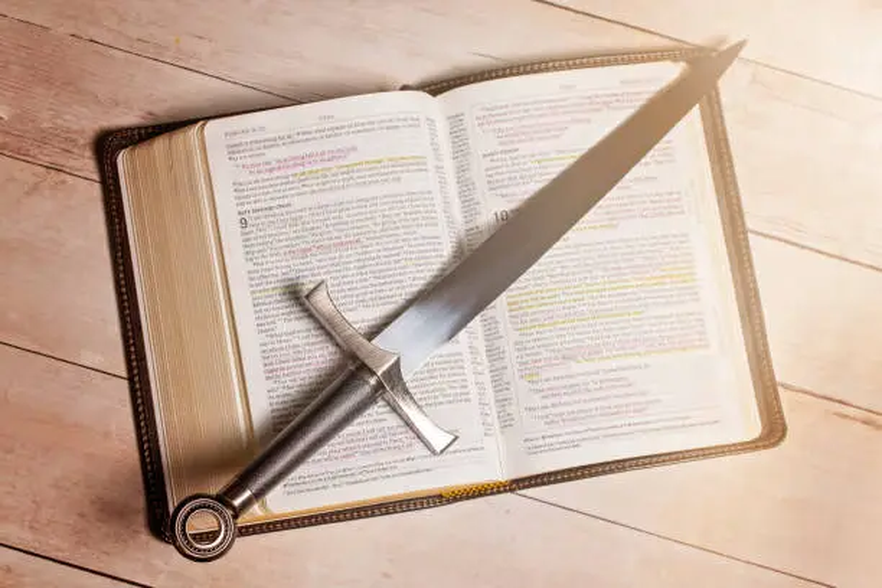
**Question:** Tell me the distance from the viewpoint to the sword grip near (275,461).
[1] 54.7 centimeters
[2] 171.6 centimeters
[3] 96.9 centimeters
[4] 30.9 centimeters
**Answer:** [1] 54.7 centimeters

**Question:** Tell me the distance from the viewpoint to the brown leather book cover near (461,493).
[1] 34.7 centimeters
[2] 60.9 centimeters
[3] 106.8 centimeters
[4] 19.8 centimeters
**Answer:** [2] 60.9 centimeters

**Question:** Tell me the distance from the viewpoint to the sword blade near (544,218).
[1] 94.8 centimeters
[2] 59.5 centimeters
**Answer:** [2] 59.5 centimeters

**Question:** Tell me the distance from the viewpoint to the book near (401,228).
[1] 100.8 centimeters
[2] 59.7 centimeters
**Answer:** [2] 59.7 centimeters

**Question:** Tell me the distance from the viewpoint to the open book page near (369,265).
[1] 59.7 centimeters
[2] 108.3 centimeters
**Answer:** [1] 59.7 centimeters

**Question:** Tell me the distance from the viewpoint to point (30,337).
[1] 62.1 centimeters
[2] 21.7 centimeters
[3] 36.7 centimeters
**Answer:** [1] 62.1 centimeters

